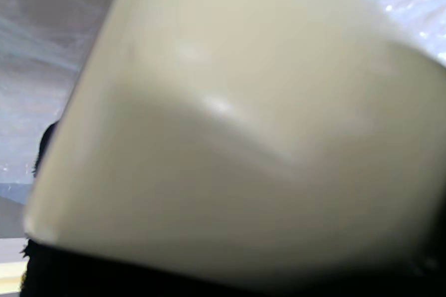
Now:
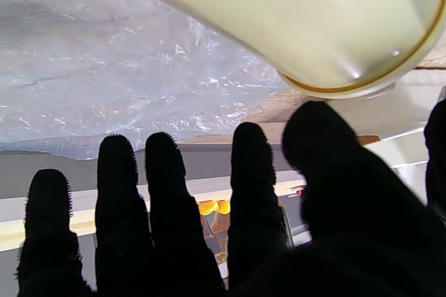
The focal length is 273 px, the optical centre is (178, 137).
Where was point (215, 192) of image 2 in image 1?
hidden
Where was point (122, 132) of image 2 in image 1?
hidden
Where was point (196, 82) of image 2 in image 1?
hidden
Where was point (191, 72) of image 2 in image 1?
hidden
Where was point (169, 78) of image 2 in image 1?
hidden
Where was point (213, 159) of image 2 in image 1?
hidden
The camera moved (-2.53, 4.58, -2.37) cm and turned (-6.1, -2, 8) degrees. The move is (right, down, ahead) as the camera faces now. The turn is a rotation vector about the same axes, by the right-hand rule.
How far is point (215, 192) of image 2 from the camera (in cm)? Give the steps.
In image 1: hidden, so can't triangulate
Estimated depth ≈ 64.2 cm
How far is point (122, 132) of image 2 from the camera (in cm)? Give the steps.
In image 1: hidden, so can't triangulate
Estimated depth ≈ 41.3 cm
